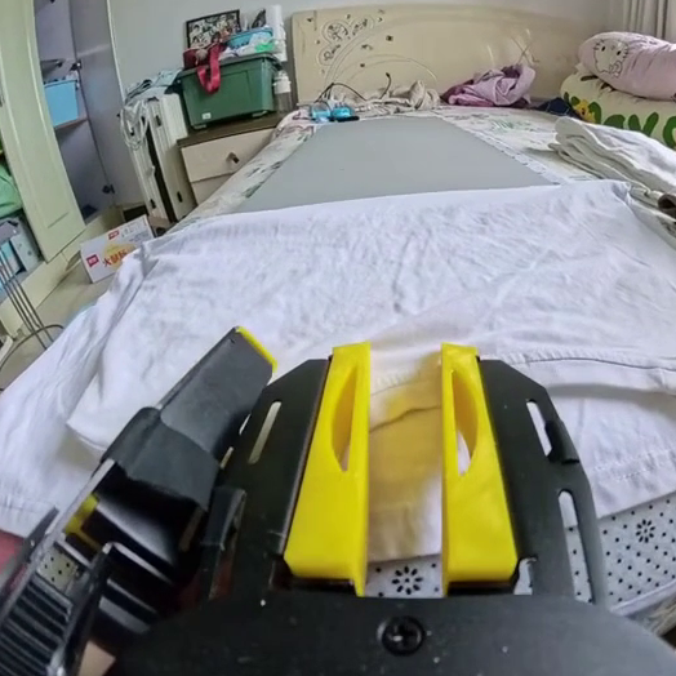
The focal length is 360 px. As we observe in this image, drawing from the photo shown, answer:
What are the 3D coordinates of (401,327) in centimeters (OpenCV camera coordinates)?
(4.2, -0.8, 23.9)

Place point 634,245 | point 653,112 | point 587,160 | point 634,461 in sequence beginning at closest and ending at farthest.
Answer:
point 634,461, point 634,245, point 587,160, point 653,112

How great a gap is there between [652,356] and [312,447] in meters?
0.220

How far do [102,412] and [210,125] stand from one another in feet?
7.841

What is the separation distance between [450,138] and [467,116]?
794mm

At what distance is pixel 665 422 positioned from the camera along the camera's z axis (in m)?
0.144

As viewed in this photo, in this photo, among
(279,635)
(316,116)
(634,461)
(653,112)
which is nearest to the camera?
(279,635)

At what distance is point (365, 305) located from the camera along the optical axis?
274mm

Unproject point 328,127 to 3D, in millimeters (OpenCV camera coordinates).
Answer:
(-72, -903, 1437)

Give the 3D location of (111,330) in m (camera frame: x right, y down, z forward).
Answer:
(-0.206, -0.008, 0.302)

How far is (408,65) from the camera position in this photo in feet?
6.443

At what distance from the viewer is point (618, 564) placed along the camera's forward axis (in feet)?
0.361

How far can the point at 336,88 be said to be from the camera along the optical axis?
1809 millimetres

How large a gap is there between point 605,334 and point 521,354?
71 millimetres

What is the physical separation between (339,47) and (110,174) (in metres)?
1.935

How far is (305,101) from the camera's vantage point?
83.57 inches

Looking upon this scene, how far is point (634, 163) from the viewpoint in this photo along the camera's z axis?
51.9cm

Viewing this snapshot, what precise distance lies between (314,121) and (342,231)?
63.16 inches

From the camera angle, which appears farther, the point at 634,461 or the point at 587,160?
the point at 587,160

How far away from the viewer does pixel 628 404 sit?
15.8cm

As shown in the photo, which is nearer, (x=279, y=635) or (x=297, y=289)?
(x=279, y=635)

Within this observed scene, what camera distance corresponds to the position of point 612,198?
40.2 cm

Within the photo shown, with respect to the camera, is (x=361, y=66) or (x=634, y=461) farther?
(x=361, y=66)
